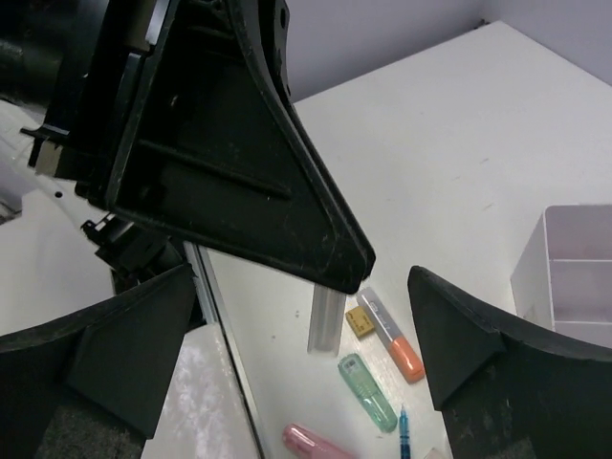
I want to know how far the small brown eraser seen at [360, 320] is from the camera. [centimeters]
roughly 44.0 centimeters
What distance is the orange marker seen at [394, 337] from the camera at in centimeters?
roughly 42.0 centimeters
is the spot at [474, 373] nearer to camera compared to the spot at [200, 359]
yes
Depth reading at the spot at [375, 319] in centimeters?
roughly 43.8 centimeters
